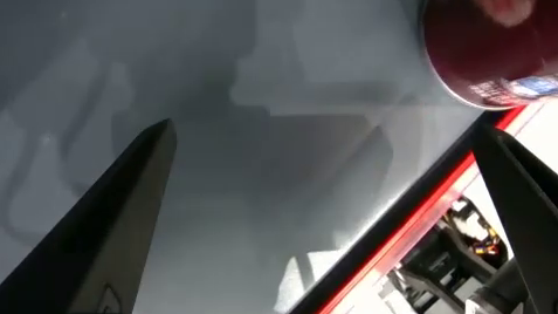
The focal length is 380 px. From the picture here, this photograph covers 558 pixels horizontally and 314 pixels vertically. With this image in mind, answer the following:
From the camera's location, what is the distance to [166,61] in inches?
6.22

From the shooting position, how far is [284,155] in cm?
16.1

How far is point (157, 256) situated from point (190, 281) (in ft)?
0.056

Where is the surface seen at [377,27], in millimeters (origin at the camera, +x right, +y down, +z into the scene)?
(42, -55, 161)

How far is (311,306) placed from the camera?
16.4cm

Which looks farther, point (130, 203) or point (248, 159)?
point (248, 159)

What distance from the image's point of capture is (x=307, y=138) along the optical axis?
0.529 ft

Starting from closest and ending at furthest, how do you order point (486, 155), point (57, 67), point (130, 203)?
point (130, 203), point (486, 155), point (57, 67)

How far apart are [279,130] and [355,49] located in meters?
0.047

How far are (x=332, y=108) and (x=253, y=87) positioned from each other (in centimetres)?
3.4

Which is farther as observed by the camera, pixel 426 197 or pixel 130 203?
pixel 426 197

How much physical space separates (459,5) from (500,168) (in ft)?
0.199

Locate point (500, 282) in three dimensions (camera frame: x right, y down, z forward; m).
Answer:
(0.233, 0.133, 0.396)

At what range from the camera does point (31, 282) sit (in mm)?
71

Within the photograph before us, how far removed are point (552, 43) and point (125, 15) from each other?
0.150 metres

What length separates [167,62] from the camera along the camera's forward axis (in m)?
0.158

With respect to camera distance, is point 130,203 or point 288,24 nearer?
point 130,203

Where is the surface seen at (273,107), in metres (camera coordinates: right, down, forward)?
(-0.003, -0.021, 0.160)

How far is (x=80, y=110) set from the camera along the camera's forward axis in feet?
0.514

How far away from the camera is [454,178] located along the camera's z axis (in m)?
0.167

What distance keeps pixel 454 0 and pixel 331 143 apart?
0.231 ft

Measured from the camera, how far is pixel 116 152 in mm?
158

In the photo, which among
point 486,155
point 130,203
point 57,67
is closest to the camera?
point 130,203
